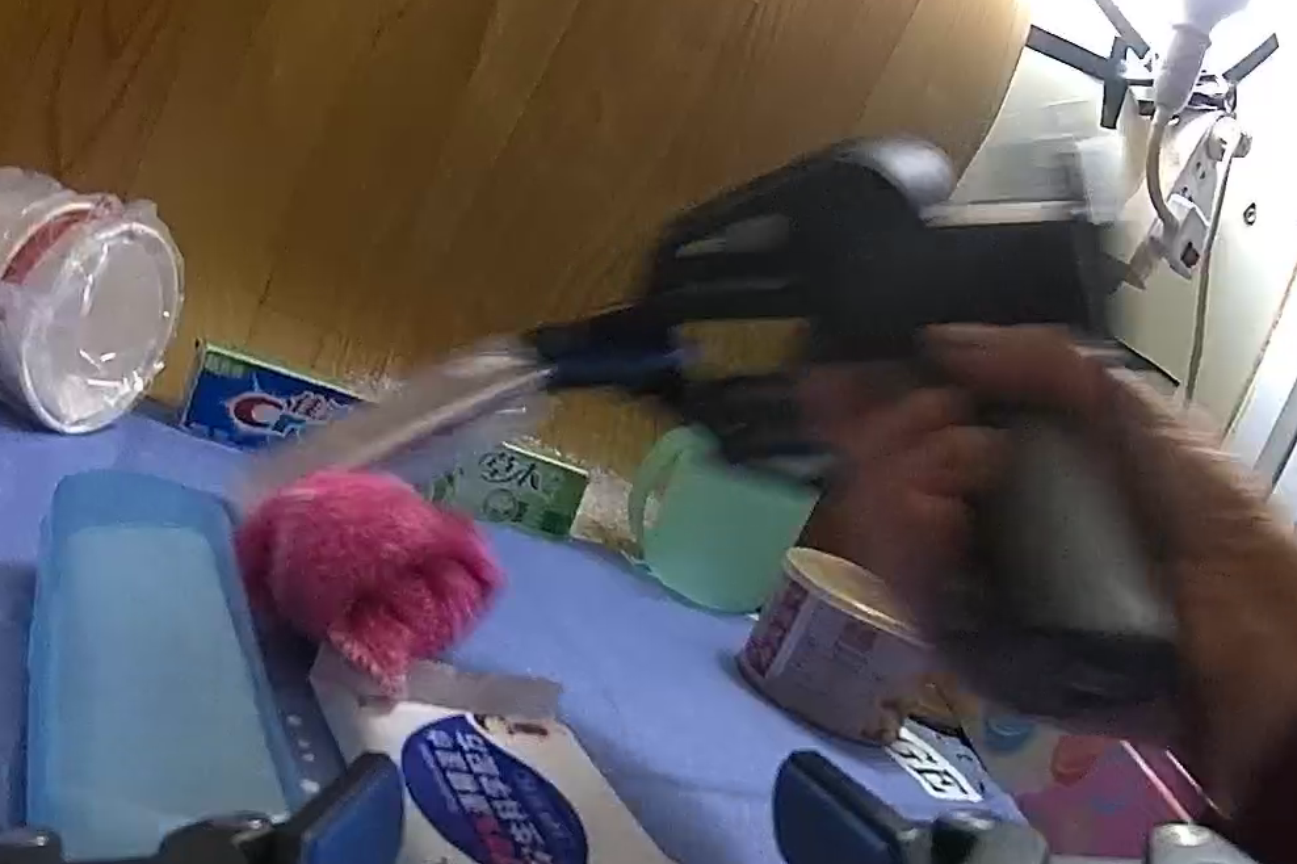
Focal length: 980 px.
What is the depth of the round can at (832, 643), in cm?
42.2
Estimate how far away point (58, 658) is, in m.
0.17
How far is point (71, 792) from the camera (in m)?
0.14
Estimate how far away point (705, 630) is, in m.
0.45
